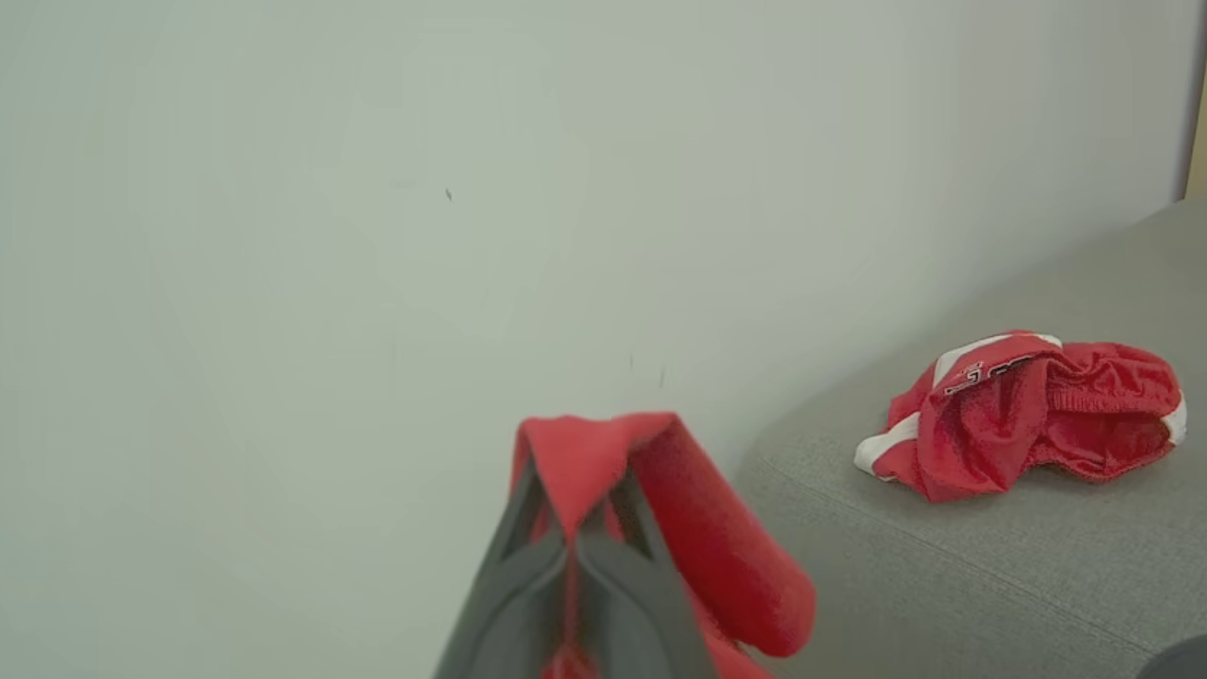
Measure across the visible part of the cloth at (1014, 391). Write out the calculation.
Real size ≈ 10.2 cm
Opposite edges: (1007, 334), (1025, 472)
Apparent size = √((1025 − 1007)² + (472 − 334)²) = 139 px
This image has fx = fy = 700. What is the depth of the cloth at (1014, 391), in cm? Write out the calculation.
Distance = focal length × real size / apparent size = 700 × 10.2 / 139 = 51.4 cm
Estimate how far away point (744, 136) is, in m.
0.718
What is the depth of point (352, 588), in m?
0.638
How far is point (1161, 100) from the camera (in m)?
1.209
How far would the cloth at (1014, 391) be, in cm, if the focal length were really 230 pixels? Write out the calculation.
Distance = focal length × real size / apparent size = 230 × 10.2 / 139 = 16.9 cm
